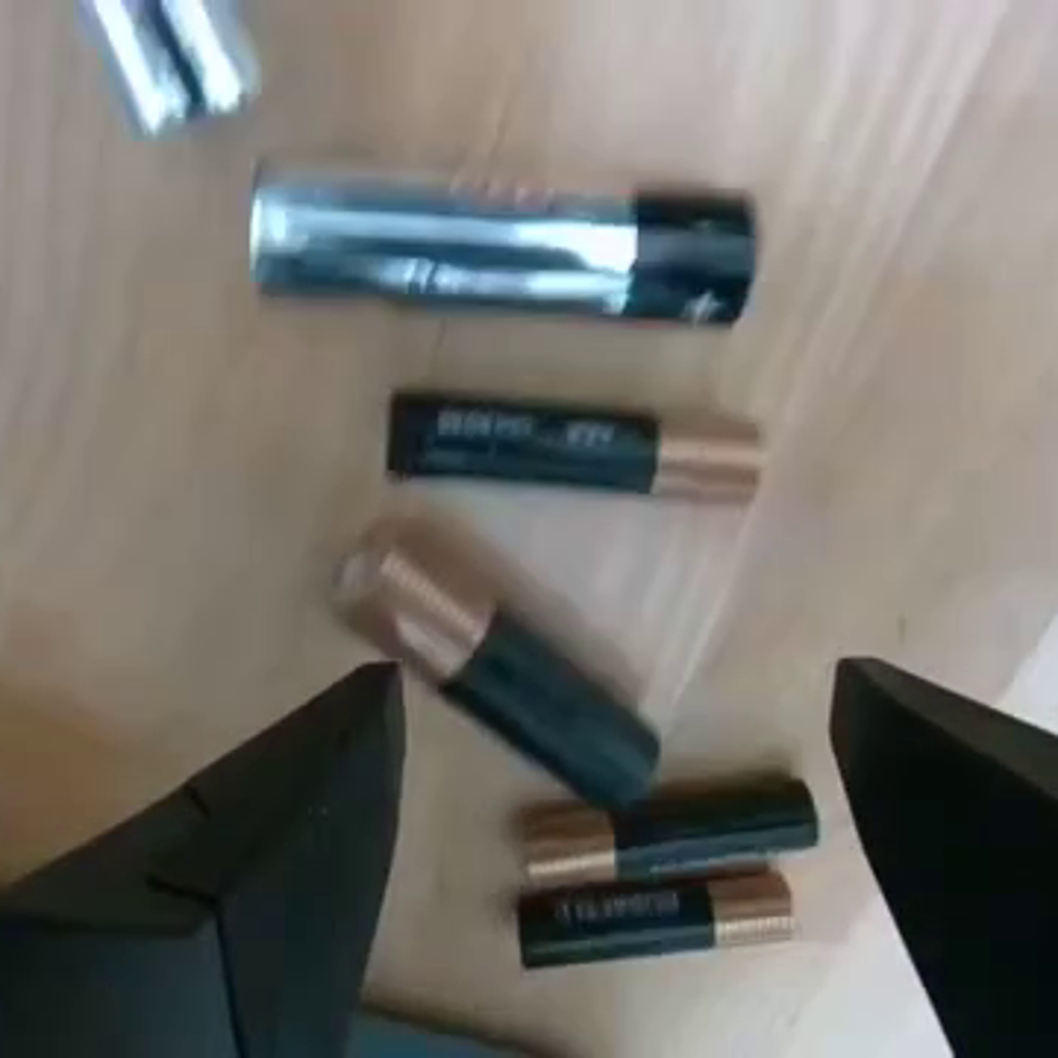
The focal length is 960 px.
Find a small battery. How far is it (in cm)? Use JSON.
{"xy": [727, 827], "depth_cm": 13.8}
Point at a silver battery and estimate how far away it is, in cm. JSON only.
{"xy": [177, 42], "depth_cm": 8.3}
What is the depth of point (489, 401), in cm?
10.6
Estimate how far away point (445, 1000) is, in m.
0.16
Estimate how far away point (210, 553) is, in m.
0.12
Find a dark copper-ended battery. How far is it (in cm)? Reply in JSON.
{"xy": [418, 601], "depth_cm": 11.2}
